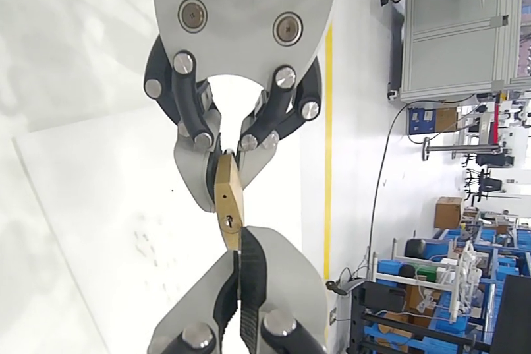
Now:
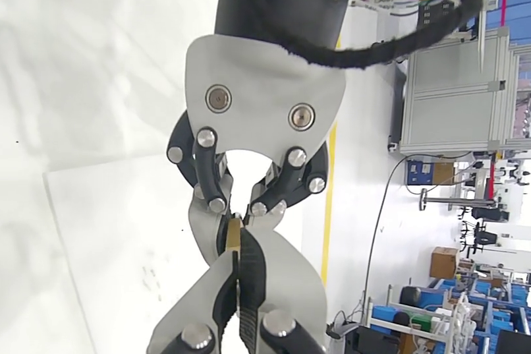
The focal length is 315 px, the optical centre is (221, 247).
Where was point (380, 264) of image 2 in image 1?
[383, 218]
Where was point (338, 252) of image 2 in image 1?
[340, 210]
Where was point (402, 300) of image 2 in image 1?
[407, 253]
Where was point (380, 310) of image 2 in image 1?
[385, 264]
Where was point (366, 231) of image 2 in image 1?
[368, 185]
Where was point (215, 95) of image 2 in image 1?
[188, 11]
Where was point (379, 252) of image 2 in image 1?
[382, 207]
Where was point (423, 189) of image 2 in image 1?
[425, 138]
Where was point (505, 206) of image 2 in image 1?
[510, 150]
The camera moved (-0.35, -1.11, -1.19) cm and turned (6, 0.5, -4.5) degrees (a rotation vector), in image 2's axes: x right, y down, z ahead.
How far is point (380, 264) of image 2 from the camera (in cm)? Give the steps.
Match in image 1: (383, 218)
Lens distortion: small
With the camera's turn undone = (383, 218) rotated by (-6, -0.5, 4.5) degrees = (380, 264)
Parallax in x = 380 - 380 = 0 px, too small to triangulate
Depth by eye ≈ 316.2 cm
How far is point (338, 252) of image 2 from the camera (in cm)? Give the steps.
Match in image 1: (340, 210)
Lens distortion: small
With the camera's turn undone = (340, 210) rotated by (-6, -0.5, 4.5) degrees = (337, 252)
Parallax in x = 337 - 338 = -1 px, too small to triangulate
Depth by eye ≈ 236.9 cm
